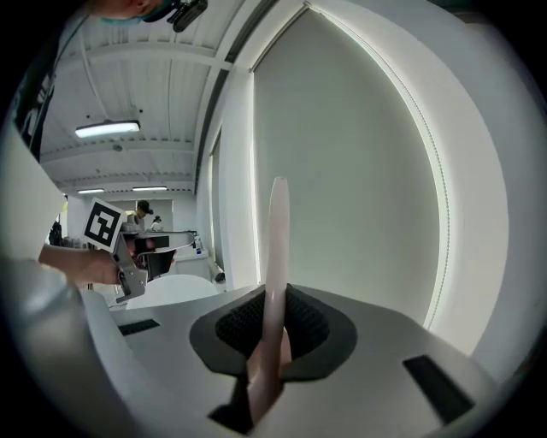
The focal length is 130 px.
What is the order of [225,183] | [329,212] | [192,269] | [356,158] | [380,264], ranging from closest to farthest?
[380,264], [356,158], [329,212], [225,183], [192,269]

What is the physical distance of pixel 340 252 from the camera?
0.356m

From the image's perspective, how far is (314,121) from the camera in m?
0.408

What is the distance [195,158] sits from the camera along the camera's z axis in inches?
121.79

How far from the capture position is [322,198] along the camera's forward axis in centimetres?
40.5

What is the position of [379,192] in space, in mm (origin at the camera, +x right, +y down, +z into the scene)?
(254, -65, 265)

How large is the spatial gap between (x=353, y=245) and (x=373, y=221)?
3.39 inches

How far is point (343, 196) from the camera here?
0.347 metres

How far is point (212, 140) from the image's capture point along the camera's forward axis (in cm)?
213.9

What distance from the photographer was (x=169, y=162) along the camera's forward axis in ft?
10.748

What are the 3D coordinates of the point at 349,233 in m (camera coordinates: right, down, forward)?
(0.207, 0.041, 0.334)

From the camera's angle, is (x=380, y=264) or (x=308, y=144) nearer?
(x=380, y=264)

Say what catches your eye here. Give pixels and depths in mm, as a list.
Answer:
- handle (279, 240): 106 mm

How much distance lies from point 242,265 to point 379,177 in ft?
2.562

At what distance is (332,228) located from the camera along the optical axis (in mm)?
381

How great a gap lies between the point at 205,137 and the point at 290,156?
2.819 m

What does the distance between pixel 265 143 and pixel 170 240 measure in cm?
71.6

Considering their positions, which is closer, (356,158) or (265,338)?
(265,338)
